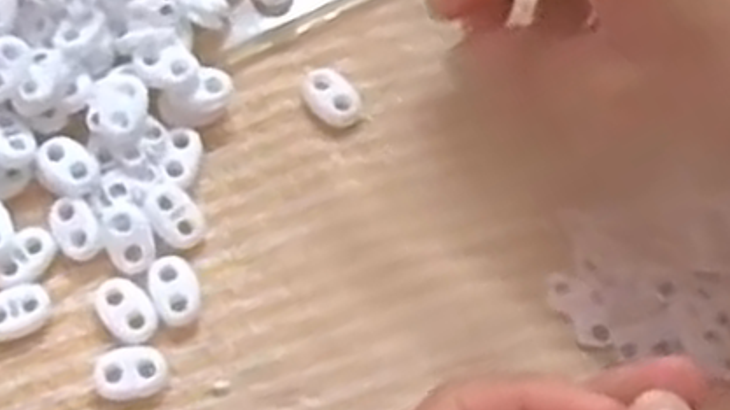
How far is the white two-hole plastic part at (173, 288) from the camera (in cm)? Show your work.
Edges: (173, 255), (174, 328)
Physical size ≈ 2.3 cm
Size in pixels = √((174 − 173)² + (328 − 255)²) = 73 px
Focal length ≈ 1240 px
Distance from the camera = focal length × physical size ÷ size in pixels = 1240 × 2.3 ÷ 73 = 39.1 cm
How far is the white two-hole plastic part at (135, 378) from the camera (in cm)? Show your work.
Edges: (92, 374), (168, 374)
Physical size ≈ 2.3 cm
Size in pixels = 168 − 92 = 76 px
Distance from the camera = focal length × physical size ÷ size in pixels = 1240 × 2.3 ÷ 76 = 37.5 cm
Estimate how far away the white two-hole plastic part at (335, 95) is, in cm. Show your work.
Edges: (331, 67), (331, 129)
Physical size ≈ 2.1 cm
Size in pixels = 129 − 67 = 62 px
Distance from the camera = focal length × physical size ÷ size in pixels = 1240 × 2.1 ÷ 62 = 42.0 cm
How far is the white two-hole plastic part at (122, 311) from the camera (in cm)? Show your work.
Edges: (103, 282), (148, 341)
Physical size ≈ 2.3 cm
Size in pixels = √((148 − 103)² + (341 − 282)²) = 74 px
Distance from the camera = focal length × physical size ÷ size in pixels = 1240 × 2.3 ÷ 74 = 38.5 cm
